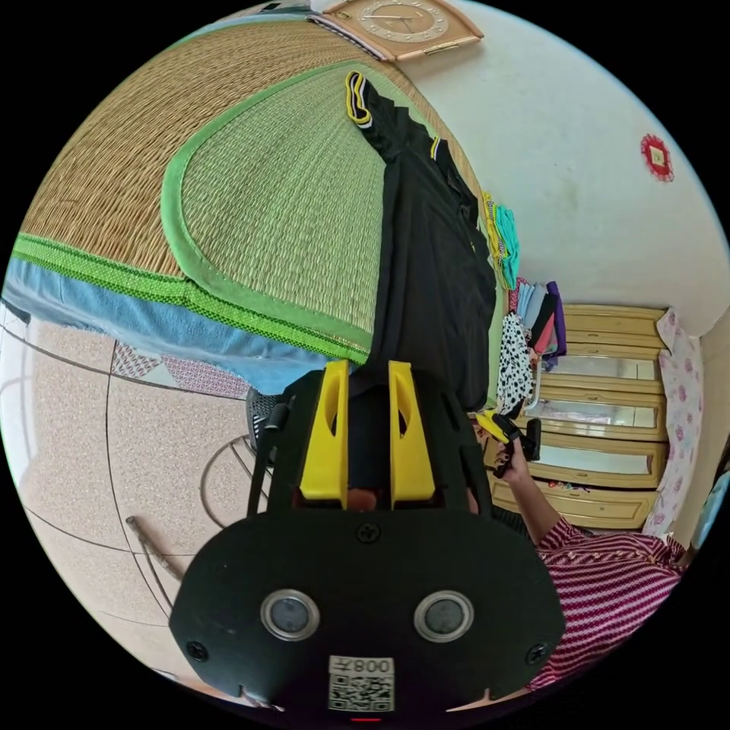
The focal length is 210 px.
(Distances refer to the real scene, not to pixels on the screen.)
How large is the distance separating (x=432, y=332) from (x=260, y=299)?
1.011ft

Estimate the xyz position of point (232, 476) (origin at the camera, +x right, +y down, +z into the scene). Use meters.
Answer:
(-0.579, 0.443, 0.725)

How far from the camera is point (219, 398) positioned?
70.5cm

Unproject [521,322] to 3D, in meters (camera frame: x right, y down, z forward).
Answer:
(1.021, -0.322, 1.216)

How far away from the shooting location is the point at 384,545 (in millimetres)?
44

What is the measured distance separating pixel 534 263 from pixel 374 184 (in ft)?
5.741

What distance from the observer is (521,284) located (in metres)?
1.335

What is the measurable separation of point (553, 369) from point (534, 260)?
1.059 m

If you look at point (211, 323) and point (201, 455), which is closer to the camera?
point (211, 323)

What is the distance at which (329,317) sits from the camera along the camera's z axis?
0.219 m

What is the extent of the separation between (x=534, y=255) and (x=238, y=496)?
2.376 metres

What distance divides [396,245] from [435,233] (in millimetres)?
190

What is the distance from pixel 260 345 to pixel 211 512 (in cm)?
94.6

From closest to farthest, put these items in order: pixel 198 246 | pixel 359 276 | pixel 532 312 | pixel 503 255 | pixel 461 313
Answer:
pixel 198 246 → pixel 359 276 → pixel 461 313 → pixel 503 255 → pixel 532 312

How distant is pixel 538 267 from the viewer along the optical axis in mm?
1308

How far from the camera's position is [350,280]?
0.787 ft

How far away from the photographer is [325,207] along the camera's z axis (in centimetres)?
21.2

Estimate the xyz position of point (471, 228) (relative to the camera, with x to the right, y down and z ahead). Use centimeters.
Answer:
(36.8, -51.4, 62.4)

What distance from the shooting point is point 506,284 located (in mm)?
1028

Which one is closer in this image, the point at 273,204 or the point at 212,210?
the point at 212,210

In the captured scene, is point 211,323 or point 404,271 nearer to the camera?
point 211,323

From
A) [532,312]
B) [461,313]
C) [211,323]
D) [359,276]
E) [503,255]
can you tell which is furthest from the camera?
[532,312]

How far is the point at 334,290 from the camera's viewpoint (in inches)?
8.77
